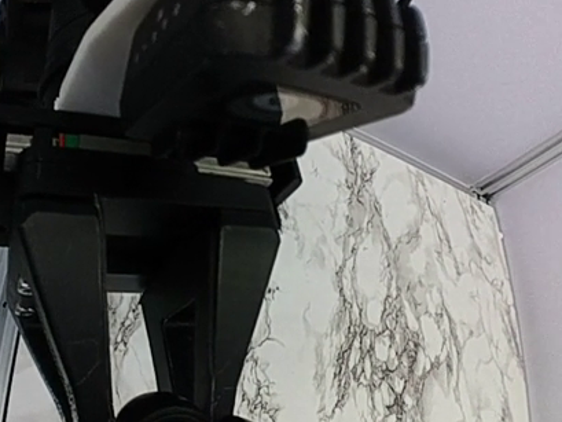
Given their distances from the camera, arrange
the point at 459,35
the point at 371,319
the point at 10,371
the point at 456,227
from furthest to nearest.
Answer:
the point at 456,227, the point at 459,35, the point at 371,319, the point at 10,371

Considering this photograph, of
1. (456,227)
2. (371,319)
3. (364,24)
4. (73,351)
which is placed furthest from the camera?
(456,227)

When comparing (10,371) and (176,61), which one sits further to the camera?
(10,371)

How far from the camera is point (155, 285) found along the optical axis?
0.157m

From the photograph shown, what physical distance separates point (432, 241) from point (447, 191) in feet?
0.409

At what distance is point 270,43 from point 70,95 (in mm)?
78

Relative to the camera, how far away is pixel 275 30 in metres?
0.051

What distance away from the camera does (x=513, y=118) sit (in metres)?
0.712

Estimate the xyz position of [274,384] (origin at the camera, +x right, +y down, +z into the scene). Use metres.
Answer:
(-0.004, 0.155, 0.406)

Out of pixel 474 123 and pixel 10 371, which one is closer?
pixel 10 371

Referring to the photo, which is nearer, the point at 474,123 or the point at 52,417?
the point at 52,417

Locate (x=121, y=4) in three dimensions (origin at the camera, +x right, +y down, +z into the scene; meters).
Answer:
(-0.029, -0.039, 0.080)

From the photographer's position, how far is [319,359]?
44.7 centimetres

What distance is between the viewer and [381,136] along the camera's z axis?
2.493ft

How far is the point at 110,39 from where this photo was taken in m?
0.088

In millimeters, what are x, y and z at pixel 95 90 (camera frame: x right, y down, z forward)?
(-44, -30, 106)

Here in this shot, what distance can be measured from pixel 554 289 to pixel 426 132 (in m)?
0.335

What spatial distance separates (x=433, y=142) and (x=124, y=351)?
0.606 m

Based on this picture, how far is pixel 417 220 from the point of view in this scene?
25.38 inches

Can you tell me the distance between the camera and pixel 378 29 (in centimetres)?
5.6

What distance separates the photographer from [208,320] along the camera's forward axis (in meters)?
0.119

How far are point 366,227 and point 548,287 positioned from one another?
38.4 centimetres

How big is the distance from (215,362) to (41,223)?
5.6 cm
